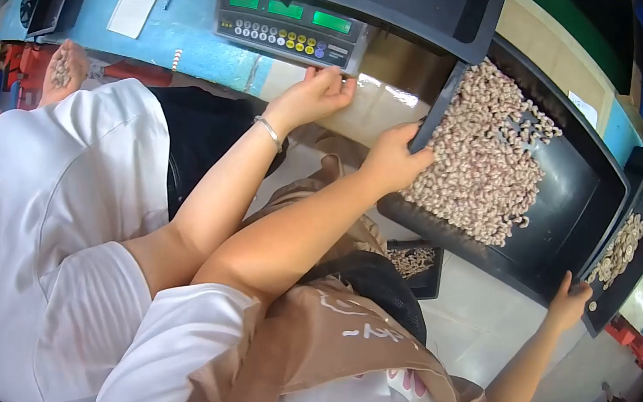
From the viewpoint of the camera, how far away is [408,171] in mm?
304

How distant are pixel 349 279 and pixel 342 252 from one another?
9.7cm

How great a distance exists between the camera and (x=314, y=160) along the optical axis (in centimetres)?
109.3

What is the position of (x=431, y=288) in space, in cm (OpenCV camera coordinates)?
(56.0, 44.3, 123.2)

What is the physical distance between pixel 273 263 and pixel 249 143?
6.16 inches

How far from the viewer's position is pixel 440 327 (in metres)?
1.31

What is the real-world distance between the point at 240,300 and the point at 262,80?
0.36 m

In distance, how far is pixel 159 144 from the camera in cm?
30.7

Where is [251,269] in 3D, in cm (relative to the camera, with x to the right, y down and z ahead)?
(-7.0, 6.8, 25.6)

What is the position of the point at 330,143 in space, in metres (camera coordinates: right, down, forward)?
(0.037, -0.234, 1.073)

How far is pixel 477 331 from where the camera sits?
4.180 ft

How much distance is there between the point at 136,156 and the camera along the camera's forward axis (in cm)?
27.7

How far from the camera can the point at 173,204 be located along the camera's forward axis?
355 mm

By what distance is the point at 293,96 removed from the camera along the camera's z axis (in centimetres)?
32.0

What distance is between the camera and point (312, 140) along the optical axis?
109.0 centimetres

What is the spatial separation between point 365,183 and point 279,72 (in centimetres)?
26.2

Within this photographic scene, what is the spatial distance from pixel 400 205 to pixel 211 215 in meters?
0.28
